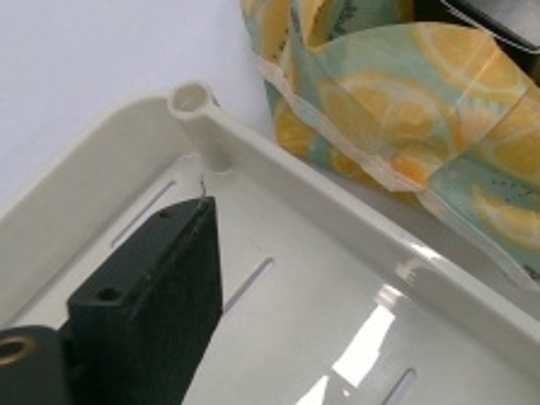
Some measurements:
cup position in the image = not visible
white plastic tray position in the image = <415, 265>
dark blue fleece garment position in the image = not in this picture
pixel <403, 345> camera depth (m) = 0.168
